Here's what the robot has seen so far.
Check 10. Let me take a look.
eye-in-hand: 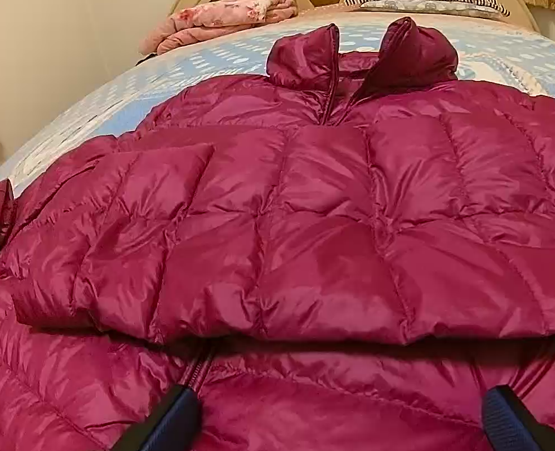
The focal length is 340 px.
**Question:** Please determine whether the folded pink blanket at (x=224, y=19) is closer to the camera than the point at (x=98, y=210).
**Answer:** No

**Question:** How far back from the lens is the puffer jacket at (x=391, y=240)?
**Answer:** ~0.123 m

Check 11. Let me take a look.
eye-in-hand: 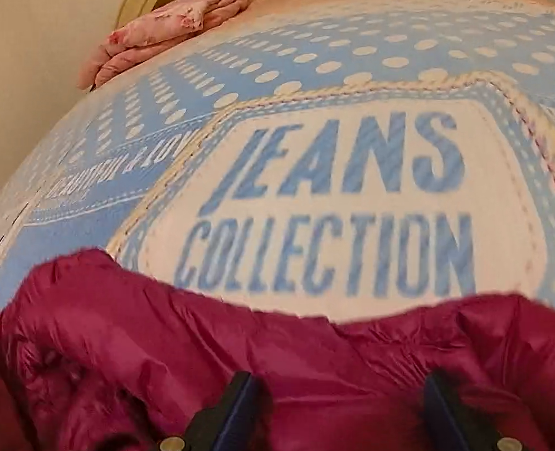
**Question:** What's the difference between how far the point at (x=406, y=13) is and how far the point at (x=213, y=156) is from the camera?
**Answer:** ~0.203 m

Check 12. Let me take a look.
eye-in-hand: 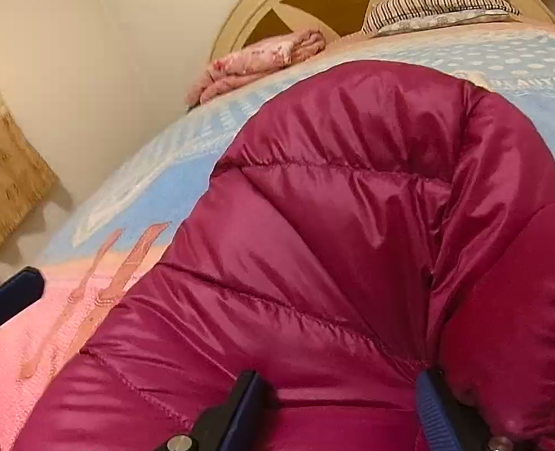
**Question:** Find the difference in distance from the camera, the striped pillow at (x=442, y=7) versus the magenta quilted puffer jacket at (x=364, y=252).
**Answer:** ~0.884 m

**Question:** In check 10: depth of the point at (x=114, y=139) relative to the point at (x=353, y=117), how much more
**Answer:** ~0.074 m

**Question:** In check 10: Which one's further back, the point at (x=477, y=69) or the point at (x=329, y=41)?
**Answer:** The point at (x=477, y=69)

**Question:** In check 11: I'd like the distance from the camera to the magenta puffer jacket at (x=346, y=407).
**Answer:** ~0.097 m

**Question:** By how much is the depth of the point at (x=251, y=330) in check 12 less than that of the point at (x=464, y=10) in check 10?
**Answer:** 0.815 m

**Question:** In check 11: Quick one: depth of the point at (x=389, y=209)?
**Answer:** ~0.182 m

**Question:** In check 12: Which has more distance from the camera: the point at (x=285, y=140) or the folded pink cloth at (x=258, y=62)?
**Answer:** The folded pink cloth at (x=258, y=62)

